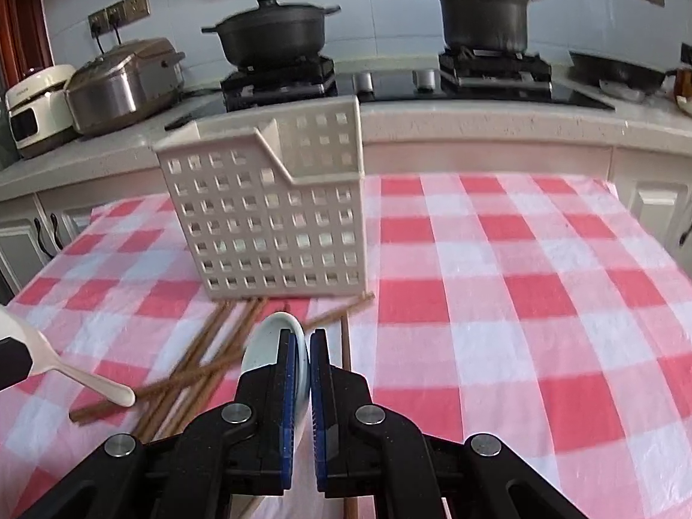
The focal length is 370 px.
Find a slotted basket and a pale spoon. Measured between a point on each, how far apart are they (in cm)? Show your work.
Slotted basket: at (277, 210), depth ≈ 26.6 cm
Pale spoon: at (265, 341), depth ≈ 13.6 cm
Gap across the image ≈ 6.4 cm
Depth gap = 26.6 - 13.6 = 13.0 cm
Straight-line distance = √(gap across the image² + depth gap²) = √(6.4² + 13.0²) = 14.5 cm
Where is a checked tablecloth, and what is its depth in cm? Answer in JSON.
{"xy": [538, 310], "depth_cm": 25.0}
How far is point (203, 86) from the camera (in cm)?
105.3
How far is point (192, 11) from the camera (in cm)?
92.9
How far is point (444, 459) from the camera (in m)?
0.071
